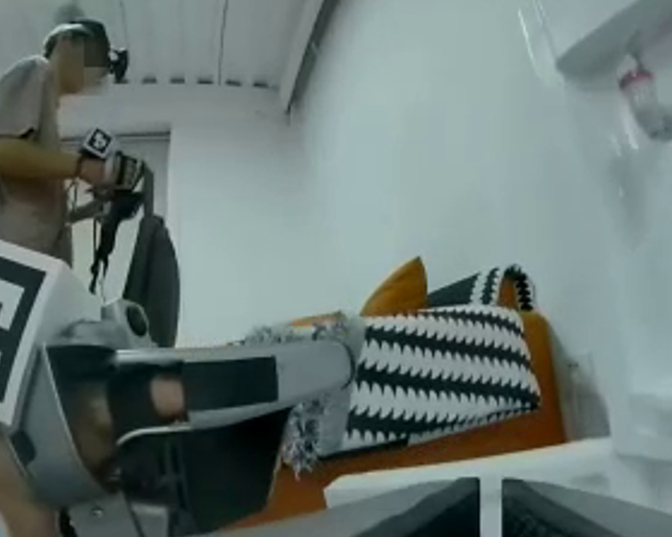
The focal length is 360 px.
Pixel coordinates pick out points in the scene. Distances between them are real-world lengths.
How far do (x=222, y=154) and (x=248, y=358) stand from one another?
328.9 centimetres

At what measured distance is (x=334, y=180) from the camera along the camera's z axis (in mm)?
2181

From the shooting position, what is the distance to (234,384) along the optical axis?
0.16 m

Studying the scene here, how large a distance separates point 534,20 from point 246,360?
367 mm

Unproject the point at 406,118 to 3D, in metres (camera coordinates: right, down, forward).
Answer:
(0.224, -0.545, 1.274)

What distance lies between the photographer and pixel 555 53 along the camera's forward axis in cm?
25.3

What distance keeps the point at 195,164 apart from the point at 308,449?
306.6 cm

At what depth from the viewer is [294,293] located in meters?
2.93

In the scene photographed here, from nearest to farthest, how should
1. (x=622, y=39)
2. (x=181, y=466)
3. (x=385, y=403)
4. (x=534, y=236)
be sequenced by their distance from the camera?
(x=181, y=466)
(x=622, y=39)
(x=385, y=403)
(x=534, y=236)

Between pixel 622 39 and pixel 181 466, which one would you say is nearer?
pixel 181 466

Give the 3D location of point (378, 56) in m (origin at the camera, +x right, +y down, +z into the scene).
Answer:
(0.126, -0.955, 1.565)

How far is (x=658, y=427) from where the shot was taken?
6.66 inches

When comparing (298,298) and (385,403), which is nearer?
(385,403)

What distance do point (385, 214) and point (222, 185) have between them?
2.01 meters

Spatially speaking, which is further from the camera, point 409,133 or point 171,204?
point 171,204

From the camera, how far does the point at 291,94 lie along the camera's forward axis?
10.500 ft

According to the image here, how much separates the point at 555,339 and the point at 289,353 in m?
0.67

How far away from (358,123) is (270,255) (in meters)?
1.47

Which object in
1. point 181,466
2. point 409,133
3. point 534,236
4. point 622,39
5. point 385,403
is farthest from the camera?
point 409,133

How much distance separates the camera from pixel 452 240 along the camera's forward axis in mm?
1008

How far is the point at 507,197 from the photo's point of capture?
77.0 cm

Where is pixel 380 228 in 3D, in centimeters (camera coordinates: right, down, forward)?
(17.8, -16.6, 153.8)

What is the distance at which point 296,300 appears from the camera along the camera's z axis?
291.9 cm
